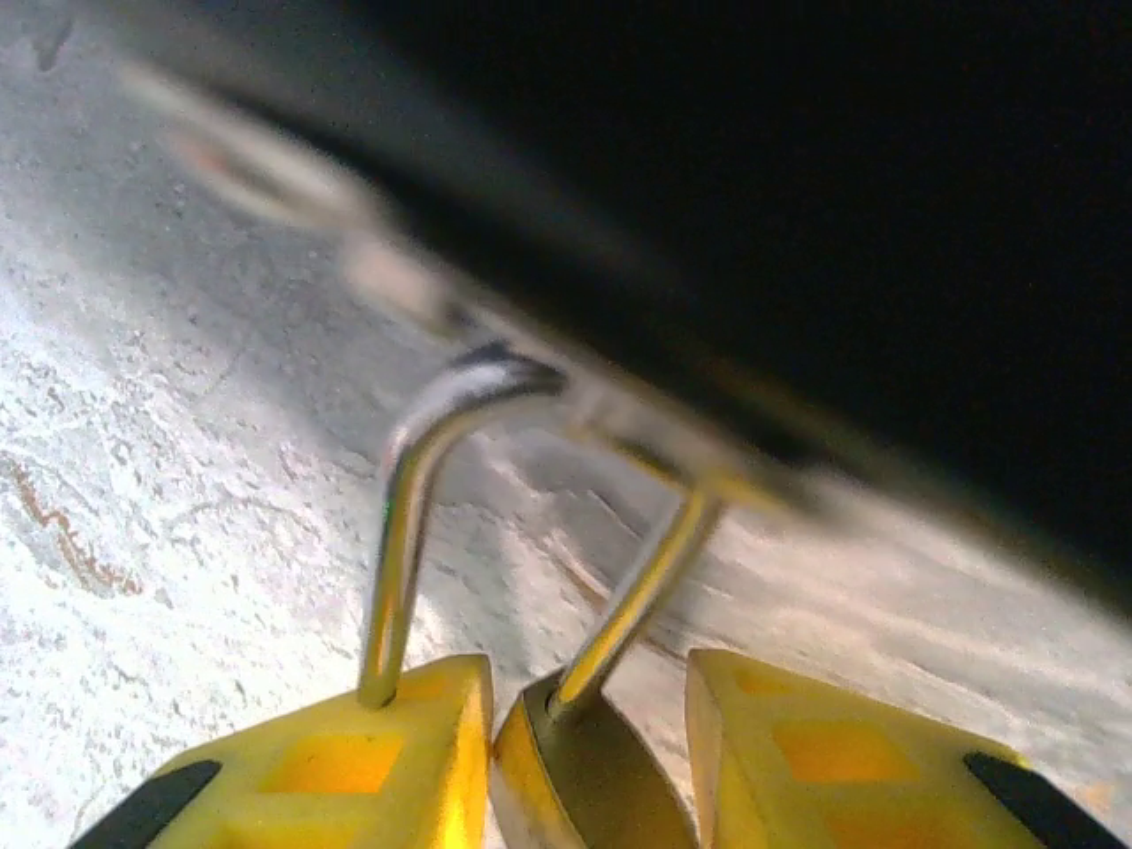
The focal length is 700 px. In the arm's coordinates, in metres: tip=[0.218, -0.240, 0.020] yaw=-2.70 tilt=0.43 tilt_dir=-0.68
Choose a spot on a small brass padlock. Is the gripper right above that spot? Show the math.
Small brass padlock: pixel (593, 786)
Where the gripper would land: (584, 686)
Error right in the picture: about 0.004 m
Error up in the picture: about -0.006 m
Picture right, in the arm's axes = (cos(yaw), sin(yaw)) = (cos(-2.70), sin(-2.70)) = (-0.904, -0.427)
Picture up, in the arm's axes = (-sin(yaw), cos(yaw)) = (0.427, -0.904)
Move = error right * picture right + error up * picture up = 0.004 * (-0.904, -0.427) + (-0.006) * (0.427, -0.904) = (-0.006, 0.004) m
New position = tip + move = (0.218, -0.240) + (-0.006, 0.004) = (0.212, -0.236) m
Distance to move = sqrt((-0.006)^2 + 0.004^2) = 0.007 m
Lined up (within 0.02 m)? 0.007 < 0.02, so yes
